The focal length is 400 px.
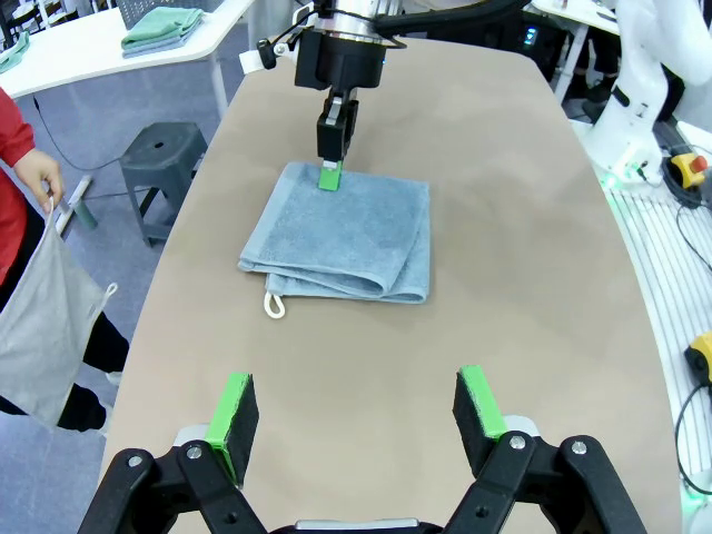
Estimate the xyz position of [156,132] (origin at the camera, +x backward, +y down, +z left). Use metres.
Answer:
(-1.323, -0.529, 0.743)

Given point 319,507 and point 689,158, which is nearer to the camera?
point 319,507

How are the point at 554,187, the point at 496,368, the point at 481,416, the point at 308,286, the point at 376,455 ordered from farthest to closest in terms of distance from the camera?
the point at 554,187 → the point at 308,286 → the point at 496,368 → the point at 376,455 → the point at 481,416

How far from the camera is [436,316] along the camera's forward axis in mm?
408

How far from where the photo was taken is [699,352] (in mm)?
487

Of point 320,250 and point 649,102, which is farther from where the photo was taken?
point 649,102

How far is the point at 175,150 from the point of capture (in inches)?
49.19

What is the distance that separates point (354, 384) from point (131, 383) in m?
0.225

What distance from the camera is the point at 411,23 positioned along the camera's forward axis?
1.043 ft

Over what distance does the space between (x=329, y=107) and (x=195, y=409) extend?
323 millimetres

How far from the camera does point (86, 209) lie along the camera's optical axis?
1.549m

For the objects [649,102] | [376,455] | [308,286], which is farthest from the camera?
[649,102]

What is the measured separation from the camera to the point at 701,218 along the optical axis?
71.4 cm

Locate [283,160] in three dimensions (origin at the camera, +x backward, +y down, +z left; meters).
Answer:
(-0.535, -0.156, 0.099)

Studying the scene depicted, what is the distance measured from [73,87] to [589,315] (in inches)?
138.29

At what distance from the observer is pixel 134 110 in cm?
213.5

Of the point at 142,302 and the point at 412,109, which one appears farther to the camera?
the point at 142,302

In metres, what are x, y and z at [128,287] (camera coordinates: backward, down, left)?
(-1.445, 0.053, 0.907)

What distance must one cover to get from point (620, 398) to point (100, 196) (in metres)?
2.142

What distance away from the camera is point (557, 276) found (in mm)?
439

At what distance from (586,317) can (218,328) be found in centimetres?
40.4

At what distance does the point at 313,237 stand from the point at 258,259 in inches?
2.70

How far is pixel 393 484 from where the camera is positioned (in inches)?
12.35
